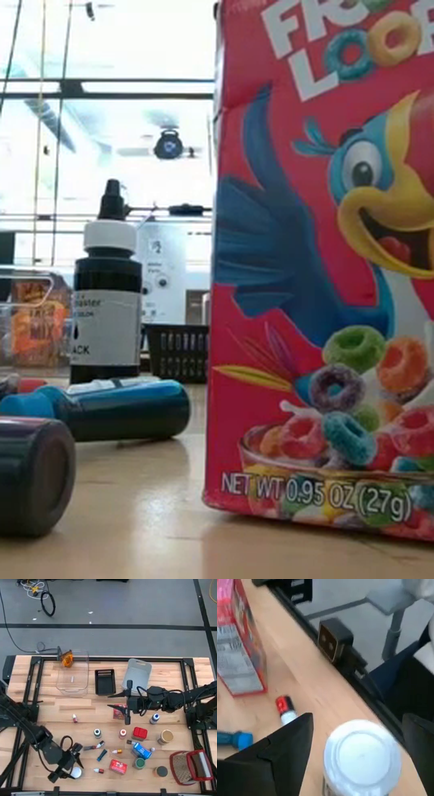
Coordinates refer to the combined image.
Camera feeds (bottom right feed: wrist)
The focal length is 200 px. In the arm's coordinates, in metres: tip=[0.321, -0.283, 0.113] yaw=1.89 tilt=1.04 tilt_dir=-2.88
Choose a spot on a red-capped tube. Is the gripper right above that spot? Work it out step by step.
Red-capped tube: at (286, 707)
Going straight down, the gripper lands at: (357, 729)
Gap right in the image ≈ -0.064 m
Gap up in the image ≈ 0.070 m
Image right, in the arm's axes = (cos(yaw), sin(yaw)) = (cos(1.89), sin(1.89)) = (-0.314, 0.949)
Image up, in the arm's axes = (-sin(yaw), cos(yaw)) = (-0.949, -0.314)
Move = gap right · image right + gap up · image up = -0.064 · (-0.314, 0.949) + 0.070 · (-0.949, -0.314) = (-0.046, -0.083) m
New position = tip + move = (0.321, -0.283) + (-0.046, -0.083) = (0.275, -0.366) m
Length of the move = √((-0.046)² + (-0.083)²) = 0.095 m
Lined up (within 0.02 m)? 0.095 ≥ 0.02, so no
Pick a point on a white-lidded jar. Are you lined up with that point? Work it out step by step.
White-lidded jar: at (362, 757)
Going straight down, the gripper lands at: (357, 729)
Gap right in the image ≈ 0.003 m
Gap up in the image ≈ -0.016 m
Image right, in the arm's axes = (cos(yaw), sin(yaw)) = (cos(1.89), sin(1.89)) = (-0.314, 0.949)
Image up, in the arm's axes = (-sin(yaw), cos(yaw)) = (-0.949, -0.314)
Move = gap right · image right + gap up · image up = 0.003 · (-0.314, 0.949) + (-0.016) · (-0.949, -0.314) = (0.014, 0.008) m
New position = tip + move = (0.321, -0.283) + (0.014, 0.008) = (0.335, -0.275) m
Length of the move = √(0.014² + 0.008²) = 0.016 m
Lined up (within 0.02 m)? 0.016 < 0.02, so yes
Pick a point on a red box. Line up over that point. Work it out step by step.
Red box: at (222, 636)
Going straight down, the gripper lands at: (357, 729)
Gap right in the image ≈ -0.111 m
Gap up in the image ≈ 0.084 m
Image right, in the arm's axes = (cos(yaw), sin(yaw)) = (cos(1.89), sin(1.89)) = (-0.314, 0.949)
Image up, in the arm's axes = (-sin(yaw), cos(yaw)) = (-0.949, -0.314)
Move = gap right · image right + gap up · image up = -0.111 · (-0.314, 0.949) + 0.084 · (-0.949, -0.314) = (-0.045, -0.132) m
New position = tip + move = (0.321, -0.283) + (-0.045, -0.132) = (0.276, -0.415) m
Length of the move = √((-0.045)² + (-0.132)²) = 0.139 m
Lined up already (within 0.02 m)? 0.139 ≥ 0.02, so no
